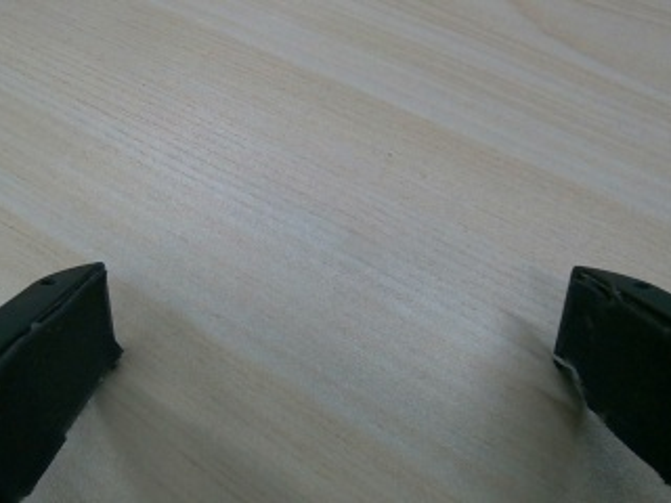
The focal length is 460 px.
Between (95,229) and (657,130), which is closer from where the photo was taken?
(95,229)

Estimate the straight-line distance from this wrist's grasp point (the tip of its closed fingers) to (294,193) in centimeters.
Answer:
2.3

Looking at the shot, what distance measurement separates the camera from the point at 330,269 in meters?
0.107

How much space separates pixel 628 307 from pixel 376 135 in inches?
2.93

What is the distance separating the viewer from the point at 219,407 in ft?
0.300

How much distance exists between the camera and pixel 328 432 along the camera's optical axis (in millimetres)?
91

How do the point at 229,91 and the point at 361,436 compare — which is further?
the point at 229,91

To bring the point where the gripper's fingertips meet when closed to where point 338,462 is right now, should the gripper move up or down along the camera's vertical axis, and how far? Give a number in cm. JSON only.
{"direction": "down", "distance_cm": 3.5}

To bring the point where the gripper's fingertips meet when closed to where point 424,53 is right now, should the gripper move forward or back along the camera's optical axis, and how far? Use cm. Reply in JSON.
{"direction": "forward", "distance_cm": 2.9}

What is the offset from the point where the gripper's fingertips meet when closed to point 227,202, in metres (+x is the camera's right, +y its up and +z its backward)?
(-0.025, 0.019, 0.000)

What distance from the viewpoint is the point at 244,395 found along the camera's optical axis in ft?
0.305

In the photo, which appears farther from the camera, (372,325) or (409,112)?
(409,112)

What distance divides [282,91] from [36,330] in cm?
9.6

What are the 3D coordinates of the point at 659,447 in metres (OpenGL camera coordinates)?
(0.046, -0.028, -0.070)

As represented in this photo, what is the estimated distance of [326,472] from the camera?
88 millimetres

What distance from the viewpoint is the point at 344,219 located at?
0.114 m

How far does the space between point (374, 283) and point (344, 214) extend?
0.063 ft

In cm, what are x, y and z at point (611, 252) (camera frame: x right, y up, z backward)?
(6.6, 0.0, -11.6)

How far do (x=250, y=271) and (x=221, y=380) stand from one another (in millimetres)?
26

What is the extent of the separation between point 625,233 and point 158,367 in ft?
0.377

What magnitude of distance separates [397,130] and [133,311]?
0.083 metres

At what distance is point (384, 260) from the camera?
0.359 ft

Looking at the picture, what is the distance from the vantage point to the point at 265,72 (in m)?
0.134

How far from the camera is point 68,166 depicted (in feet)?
0.374

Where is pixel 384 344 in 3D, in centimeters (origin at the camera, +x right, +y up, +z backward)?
(1.0, -2.0, -10.1)
